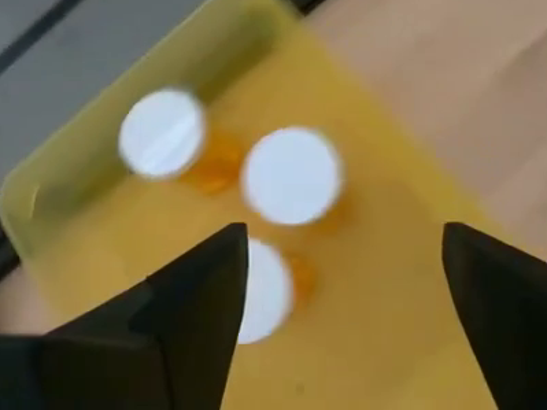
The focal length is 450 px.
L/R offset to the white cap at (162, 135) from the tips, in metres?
0.081 m left
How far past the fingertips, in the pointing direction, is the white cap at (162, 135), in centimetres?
Roughly 11.0 cm
